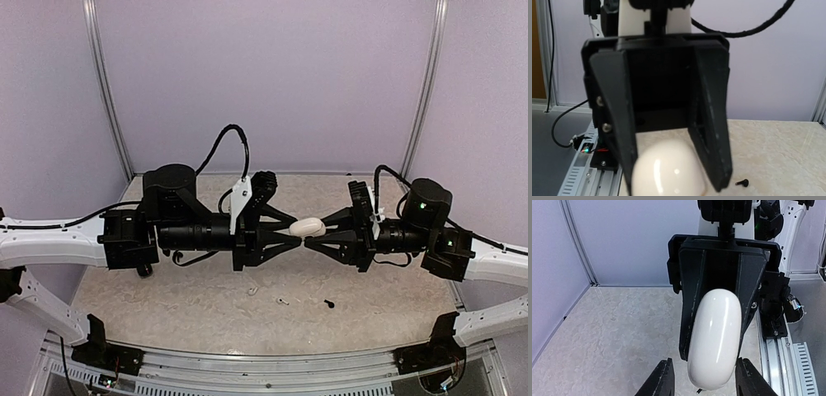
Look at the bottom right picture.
| the case at pixel column 714, row 340 depth value | 8.1 cm |
| object width the case at pixel column 714, row 340 | 2.3 cm |
